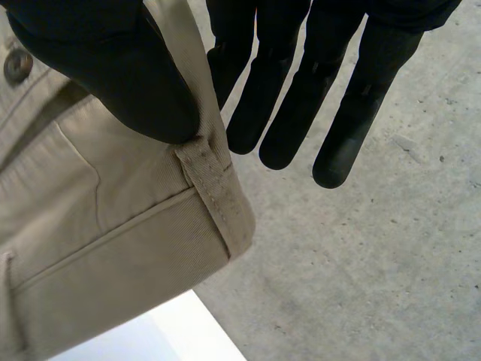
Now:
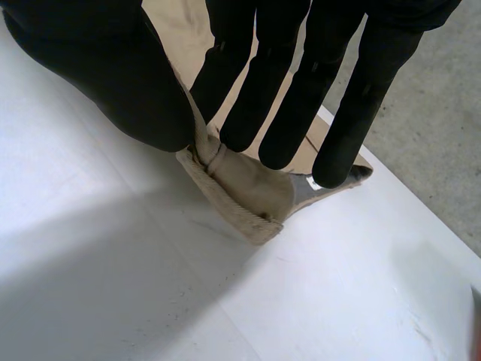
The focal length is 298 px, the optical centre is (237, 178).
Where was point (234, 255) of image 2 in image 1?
out of view
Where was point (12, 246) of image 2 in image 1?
out of view
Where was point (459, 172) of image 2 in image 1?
[264, 326]
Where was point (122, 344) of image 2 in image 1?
out of view
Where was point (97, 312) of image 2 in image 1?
out of view
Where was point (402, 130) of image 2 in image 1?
[224, 285]
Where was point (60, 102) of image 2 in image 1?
out of view
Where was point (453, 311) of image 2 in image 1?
out of view
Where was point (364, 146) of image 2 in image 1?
[196, 295]
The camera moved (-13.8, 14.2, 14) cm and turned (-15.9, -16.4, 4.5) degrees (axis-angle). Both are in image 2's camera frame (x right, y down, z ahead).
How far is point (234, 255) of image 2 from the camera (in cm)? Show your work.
Same point in image 1: out of view, so can't triangulate
Estimated depth ~ 19.9 cm
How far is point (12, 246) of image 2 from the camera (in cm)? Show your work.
Same point in image 1: out of view, so can't triangulate
Estimated depth ~ 13.2 cm
